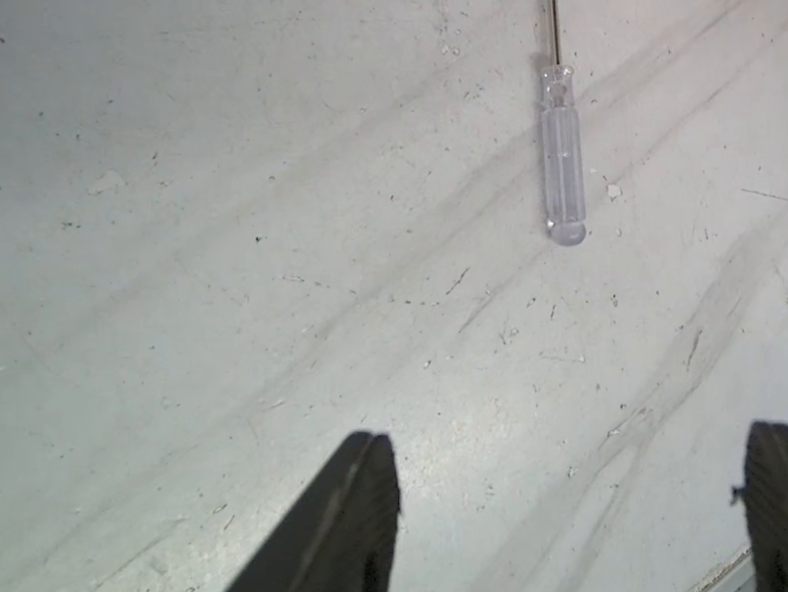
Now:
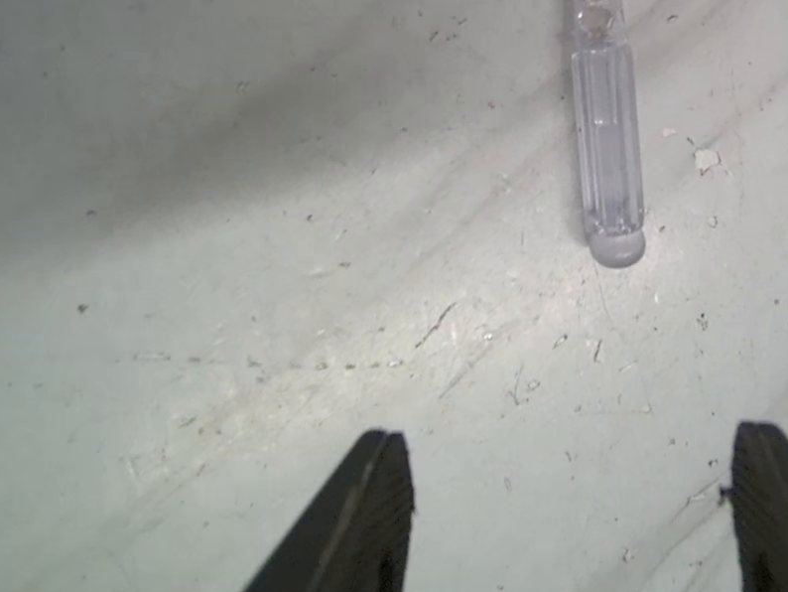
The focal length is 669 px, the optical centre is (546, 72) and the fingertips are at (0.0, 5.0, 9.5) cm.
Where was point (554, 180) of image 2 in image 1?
[529, 192]
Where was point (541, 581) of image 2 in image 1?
[516, 485]
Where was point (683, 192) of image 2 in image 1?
[601, 210]
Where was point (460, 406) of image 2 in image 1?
[471, 341]
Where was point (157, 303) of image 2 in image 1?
[300, 242]
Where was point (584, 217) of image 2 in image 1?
[546, 217]
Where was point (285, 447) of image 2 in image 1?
[364, 355]
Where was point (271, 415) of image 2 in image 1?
[358, 330]
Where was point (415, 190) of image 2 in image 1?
[451, 187]
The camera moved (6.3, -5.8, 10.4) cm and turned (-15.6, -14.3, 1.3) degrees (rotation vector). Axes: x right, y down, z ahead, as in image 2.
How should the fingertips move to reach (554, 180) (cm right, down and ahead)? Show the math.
Match in image 1: (529, 192)
Lens distortion: small
Corrected for the turn = (529, 192) rotated by (15.6, 14.3, -1.3) degrees = (700, 7)
Shift in y = 7 - 180 = -173 px
Pixels from centre = 7 - 72 = -65 px
Depth = (focal length * move down - pixels from centre * move ahead) / shift = (669 * (-5.8) - (-65) * 10.4) / (-173) = (-3880.2 - (-676)) / (-173) = -3204.2 / (-173) = 18.5 cm
Right of the camera: about 0.2 cm
Down from the camera: about 2.8 cm
Offset = (right, down, depth) - fingertips = (0.2, 2.8, 18.5) - (0.0, 5.0, 9.5) = (0.2, -2.2, 9.0) cm
Would closing now pinch that exact spot? no
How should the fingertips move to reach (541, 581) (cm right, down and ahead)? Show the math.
Match in image 1: (516, 485)
Lens distortion: small
Corrected for the turn = (516, 485) rotated by (15.6, 14.3, -1.3) degrees = (686, 269)
Shift in y = 269 - 581 = -312 px
Pixels from centre = 269 - 72 = 197 px
Depth = (focal length * move down - pixels from centre * move ahead) / shift = (669 * (-5.8) - 197 * 10.4) / (-312) = (-3880.2 - 2048.8) / (-312) = -5929 / (-312) = 19.0 cm
Right of the camera: about -0.2 cm
Down from the camera: about 13.6 cm
Offset = (right, down, depth) - fingertips = (-0.2, 13.6, 19.0) - (0.0, 5.0, 9.5) = (-0.2, 8.6, 9.5) cm
Would closing now pinch that exact spot? no
